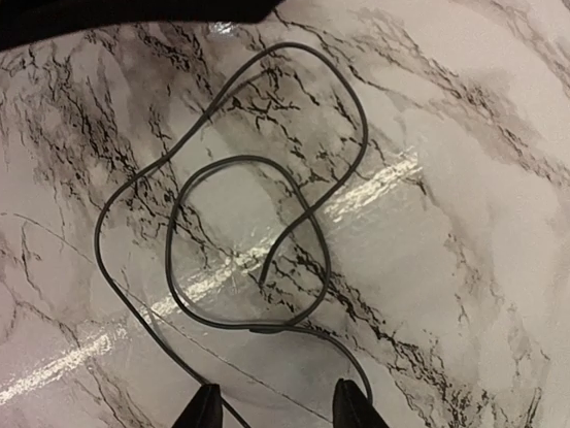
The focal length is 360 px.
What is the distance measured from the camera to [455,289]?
4.81 inches

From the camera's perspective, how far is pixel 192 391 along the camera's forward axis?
0.413 ft

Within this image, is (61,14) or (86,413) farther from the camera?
(86,413)

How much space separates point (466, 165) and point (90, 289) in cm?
16.0

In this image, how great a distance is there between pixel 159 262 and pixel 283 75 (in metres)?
0.087

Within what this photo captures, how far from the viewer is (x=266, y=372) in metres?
0.125

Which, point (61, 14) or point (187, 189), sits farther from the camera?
point (187, 189)

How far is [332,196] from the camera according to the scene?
127 millimetres

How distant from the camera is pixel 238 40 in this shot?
133 mm

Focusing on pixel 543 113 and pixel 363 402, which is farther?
pixel 543 113

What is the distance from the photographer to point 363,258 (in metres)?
0.125

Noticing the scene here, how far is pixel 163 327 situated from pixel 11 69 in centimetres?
15.9

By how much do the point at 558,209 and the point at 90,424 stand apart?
0.229 metres

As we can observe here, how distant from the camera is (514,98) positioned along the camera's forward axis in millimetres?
125

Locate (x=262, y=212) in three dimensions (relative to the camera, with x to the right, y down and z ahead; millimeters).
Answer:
(-8, 0, 128)

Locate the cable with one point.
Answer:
(254, 328)

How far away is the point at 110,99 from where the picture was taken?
13.5 centimetres

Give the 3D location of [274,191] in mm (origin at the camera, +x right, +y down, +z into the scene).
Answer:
(-4, -8, 129)
